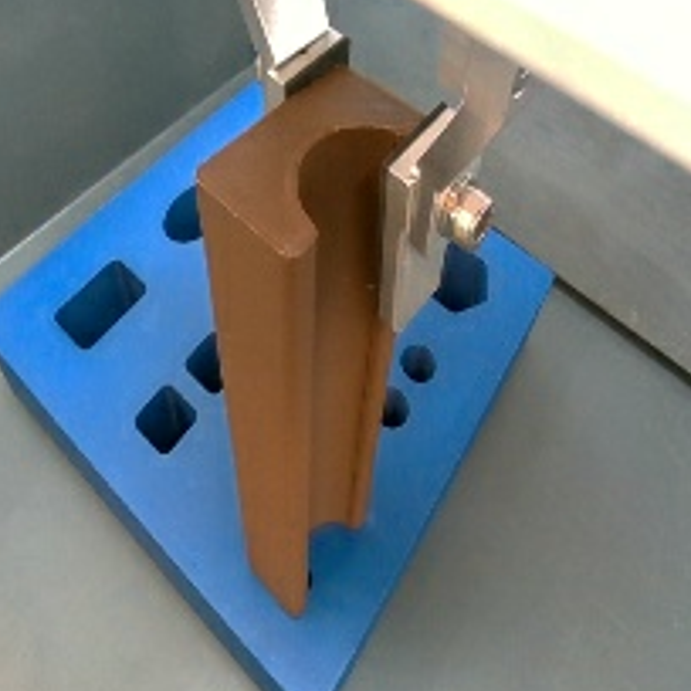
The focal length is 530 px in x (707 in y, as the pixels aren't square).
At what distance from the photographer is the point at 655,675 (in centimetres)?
26.3

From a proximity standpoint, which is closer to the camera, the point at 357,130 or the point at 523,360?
the point at 357,130

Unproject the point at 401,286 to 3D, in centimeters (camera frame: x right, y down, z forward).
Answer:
(1.4, -1.1, 13.1)

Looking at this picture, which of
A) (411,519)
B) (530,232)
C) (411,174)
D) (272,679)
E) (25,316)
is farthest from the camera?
(530,232)

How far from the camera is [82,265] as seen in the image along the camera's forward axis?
0.288 m

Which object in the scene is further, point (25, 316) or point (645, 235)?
point (645, 235)

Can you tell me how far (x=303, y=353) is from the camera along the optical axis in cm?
12.3

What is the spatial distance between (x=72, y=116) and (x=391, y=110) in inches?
12.63

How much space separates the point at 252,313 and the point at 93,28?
0.322 meters

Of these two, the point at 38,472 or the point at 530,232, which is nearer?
the point at 38,472

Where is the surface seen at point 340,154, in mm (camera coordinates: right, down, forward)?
(-1, -34, 126)

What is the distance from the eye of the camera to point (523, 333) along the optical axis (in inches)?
11.55

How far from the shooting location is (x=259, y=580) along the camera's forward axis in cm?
21.6

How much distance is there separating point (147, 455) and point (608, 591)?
0.242 m

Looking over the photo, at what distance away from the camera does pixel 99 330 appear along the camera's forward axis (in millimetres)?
302

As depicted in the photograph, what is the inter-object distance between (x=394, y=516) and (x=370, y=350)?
9.0 centimetres

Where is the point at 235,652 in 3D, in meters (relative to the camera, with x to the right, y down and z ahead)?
(-0.050, 0.104, 0.234)

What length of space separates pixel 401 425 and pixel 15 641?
202 mm

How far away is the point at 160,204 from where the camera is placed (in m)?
0.315

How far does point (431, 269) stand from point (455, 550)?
18.3 centimetres

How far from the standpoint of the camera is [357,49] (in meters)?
0.426

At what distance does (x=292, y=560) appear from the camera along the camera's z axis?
0.184 meters

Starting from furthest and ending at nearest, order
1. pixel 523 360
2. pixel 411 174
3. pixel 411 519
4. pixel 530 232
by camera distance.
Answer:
pixel 530 232
pixel 523 360
pixel 411 519
pixel 411 174
